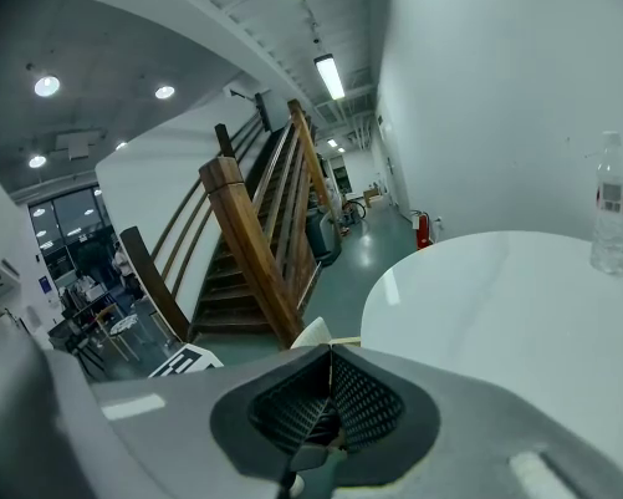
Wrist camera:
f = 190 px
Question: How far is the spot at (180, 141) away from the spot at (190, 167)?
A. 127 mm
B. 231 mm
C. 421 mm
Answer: C

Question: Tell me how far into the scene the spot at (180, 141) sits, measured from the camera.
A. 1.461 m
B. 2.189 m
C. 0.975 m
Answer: B

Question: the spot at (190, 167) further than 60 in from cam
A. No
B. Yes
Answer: B

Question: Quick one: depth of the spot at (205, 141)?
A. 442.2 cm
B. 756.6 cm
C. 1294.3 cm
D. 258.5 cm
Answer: D

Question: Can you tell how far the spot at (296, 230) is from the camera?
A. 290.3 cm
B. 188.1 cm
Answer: B

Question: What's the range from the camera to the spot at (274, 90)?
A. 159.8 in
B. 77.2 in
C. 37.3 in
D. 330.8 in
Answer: B

